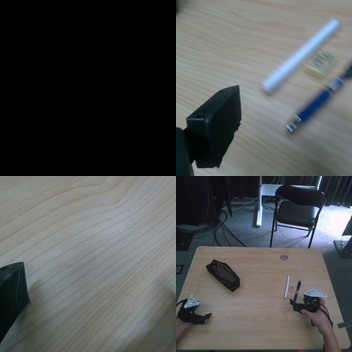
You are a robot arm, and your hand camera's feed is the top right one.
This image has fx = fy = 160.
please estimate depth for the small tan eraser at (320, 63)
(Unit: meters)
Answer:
About 0.172 meters
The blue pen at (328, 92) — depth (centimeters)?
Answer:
About 15.3 centimeters
